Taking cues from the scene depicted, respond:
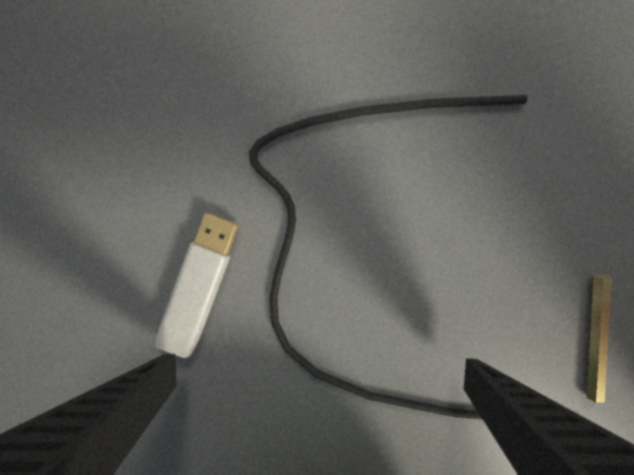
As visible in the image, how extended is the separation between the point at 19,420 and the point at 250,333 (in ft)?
0.328

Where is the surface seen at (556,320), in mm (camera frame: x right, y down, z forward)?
(95, 33, 126)

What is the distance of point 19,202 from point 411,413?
0.565 ft

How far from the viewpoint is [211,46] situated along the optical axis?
0.122 m

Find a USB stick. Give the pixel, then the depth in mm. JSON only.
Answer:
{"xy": [196, 286], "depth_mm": 124}

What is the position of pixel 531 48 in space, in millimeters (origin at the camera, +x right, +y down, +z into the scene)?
(78, -69, 117)

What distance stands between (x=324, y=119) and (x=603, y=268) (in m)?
0.122

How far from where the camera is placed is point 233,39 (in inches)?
4.79

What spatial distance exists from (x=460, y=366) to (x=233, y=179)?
0.378 ft

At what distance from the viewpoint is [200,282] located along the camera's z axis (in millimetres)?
124

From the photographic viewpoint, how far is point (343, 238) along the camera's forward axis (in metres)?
0.127

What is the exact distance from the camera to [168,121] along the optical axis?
12.6 cm

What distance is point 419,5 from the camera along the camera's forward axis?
0.117m

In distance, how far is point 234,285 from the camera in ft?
0.429

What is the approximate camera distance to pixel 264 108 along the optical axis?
0.123m
